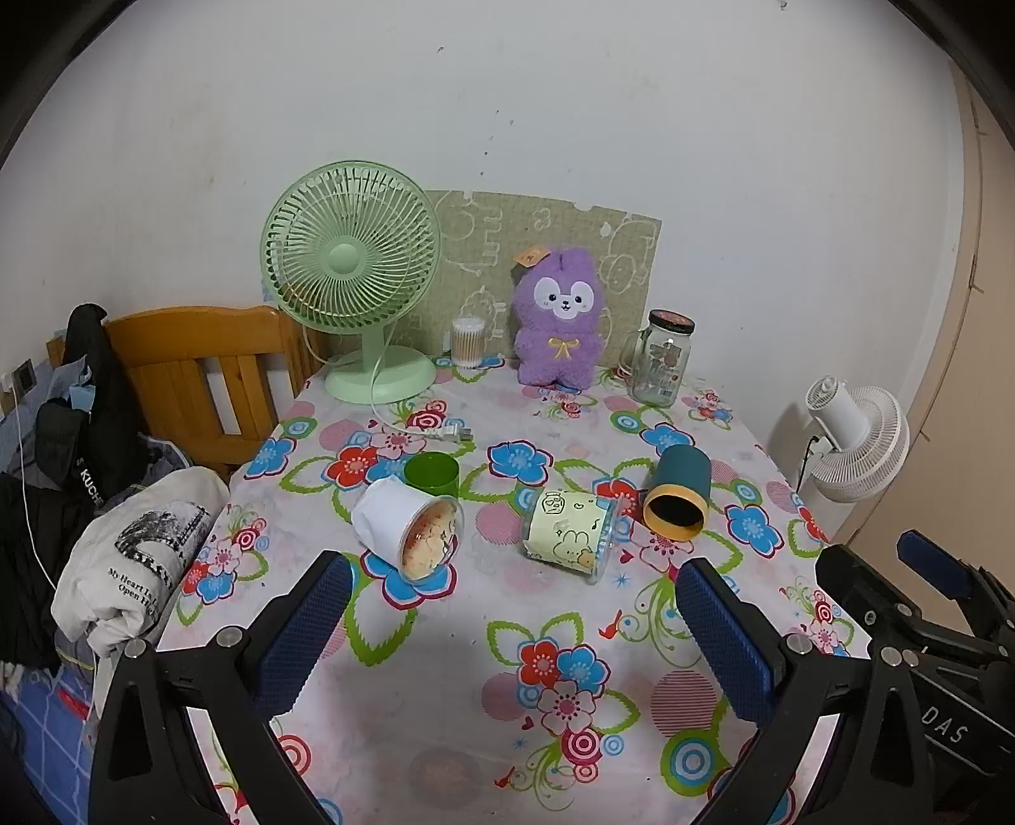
- Which image half, right or left, should the arm drop a lid in so it is on the other side from the green fan at pixel column 350, row 242?
A) left
B) right
- B
- Would a stick that only spans the distance from the camera to the purple plush at pixel column 558, row 299 be long enough to touch the green fan at pixel column 350, row 242 from the camera?
A) yes
B) no
- A
- Moving the center of a region of interest from the purple plush at pixel column 558, row 299 over to the green fan at pixel column 350, row 242, is the horizontal move to the left or right?
A) right
B) left
- B
- If you ran a tape measure from the lens to each object, which of the purple plush at pixel column 558, row 299 or the green cup at pixel column 431, row 474 would give the larger reading?
A) the green cup
B) the purple plush
- B
